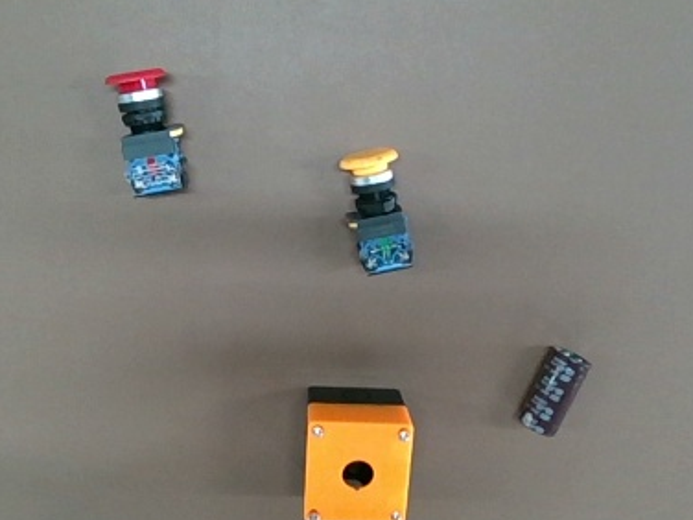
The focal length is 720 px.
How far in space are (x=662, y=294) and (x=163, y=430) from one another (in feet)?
1.28

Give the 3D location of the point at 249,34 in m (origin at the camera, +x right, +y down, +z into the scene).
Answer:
(-0.063, -0.147, 0.474)

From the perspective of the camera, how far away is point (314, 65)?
0.48 meters

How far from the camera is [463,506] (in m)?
0.56

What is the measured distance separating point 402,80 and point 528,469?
1.032 feet

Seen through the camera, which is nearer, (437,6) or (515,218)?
(437,6)

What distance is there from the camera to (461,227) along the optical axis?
51.3 centimetres

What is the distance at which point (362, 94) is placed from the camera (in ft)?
1.60

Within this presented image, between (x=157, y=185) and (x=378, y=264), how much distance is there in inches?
6.14

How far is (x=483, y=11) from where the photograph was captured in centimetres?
48.1

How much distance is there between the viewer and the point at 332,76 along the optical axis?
19.04 inches

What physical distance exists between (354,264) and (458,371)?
0.378 ft

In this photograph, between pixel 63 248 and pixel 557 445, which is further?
pixel 557 445

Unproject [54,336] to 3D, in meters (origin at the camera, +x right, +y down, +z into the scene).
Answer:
(-0.213, 0.056, 0.511)

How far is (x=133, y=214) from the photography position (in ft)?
1.62

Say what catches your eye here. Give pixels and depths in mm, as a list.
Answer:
- yellow-orange-capped button (376, 205): 479 mm
- red-capped button (150, 133): 460 mm
- orange box (358, 460): 481 mm
- dark cylinder (555, 391): 520 mm

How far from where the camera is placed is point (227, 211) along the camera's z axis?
49.9cm

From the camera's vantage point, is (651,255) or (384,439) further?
(651,255)
